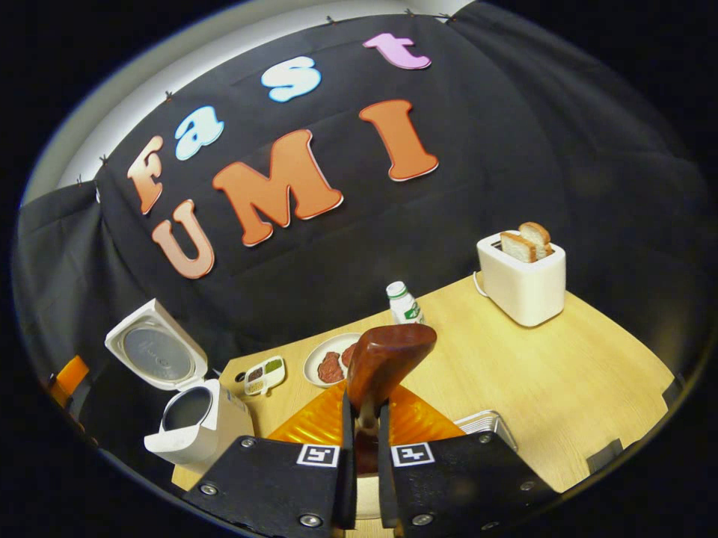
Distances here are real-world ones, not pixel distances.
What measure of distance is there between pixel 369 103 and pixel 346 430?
79.9 cm

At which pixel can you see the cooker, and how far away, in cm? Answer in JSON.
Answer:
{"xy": [200, 426], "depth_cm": 26.8}

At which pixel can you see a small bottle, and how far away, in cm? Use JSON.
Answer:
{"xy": [403, 303], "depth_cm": 43.7}

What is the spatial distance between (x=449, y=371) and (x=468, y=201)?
56.0cm

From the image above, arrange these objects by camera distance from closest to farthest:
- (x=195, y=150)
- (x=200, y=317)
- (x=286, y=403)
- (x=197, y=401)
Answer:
1. (x=197, y=401)
2. (x=286, y=403)
3. (x=195, y=150)
4. (x=200, y=317)

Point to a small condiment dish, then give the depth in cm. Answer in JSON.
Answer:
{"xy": [263, 374], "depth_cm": 62.9}

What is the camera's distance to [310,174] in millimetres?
636

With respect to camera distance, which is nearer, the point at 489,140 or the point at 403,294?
the point at 403,294

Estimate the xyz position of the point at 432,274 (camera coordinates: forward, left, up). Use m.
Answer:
(0.755, -0.240, -0.020)

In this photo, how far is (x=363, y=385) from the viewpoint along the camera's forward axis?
0.089 meters

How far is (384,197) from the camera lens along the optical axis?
666 millimetres

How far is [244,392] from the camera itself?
1.933 feet

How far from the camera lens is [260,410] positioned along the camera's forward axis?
1.599 ft

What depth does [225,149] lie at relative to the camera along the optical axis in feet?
1.905

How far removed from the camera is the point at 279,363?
65.9cm

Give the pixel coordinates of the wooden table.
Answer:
[555,374]

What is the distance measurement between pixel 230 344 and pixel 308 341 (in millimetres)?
374

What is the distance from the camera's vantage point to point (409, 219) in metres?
0.689

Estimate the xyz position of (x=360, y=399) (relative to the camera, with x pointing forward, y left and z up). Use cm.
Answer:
(9.4, -0.1, -6.7)

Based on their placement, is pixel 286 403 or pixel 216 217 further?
pixel 216 217

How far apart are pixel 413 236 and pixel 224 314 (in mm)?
740

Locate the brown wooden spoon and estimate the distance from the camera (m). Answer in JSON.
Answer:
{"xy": [391, 355], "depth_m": 0.077}
